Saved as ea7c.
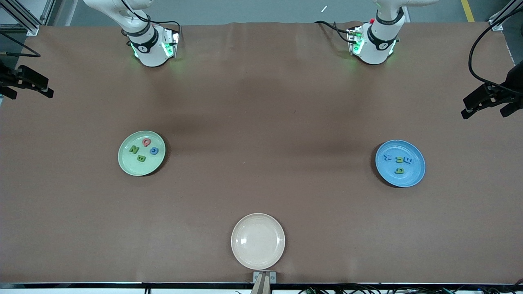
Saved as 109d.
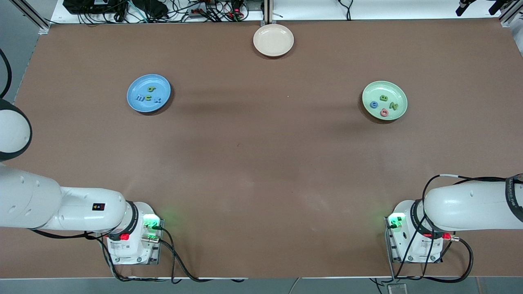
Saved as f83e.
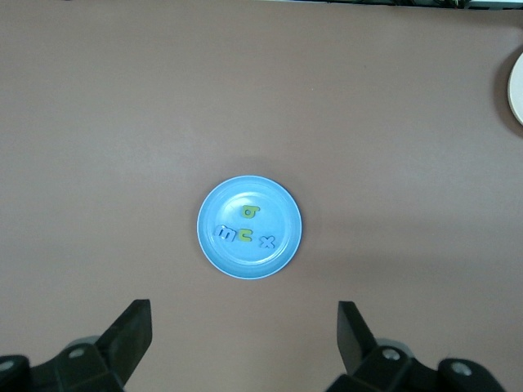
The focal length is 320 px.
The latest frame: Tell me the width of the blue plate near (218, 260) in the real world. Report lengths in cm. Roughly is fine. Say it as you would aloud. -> Twenty centimetres
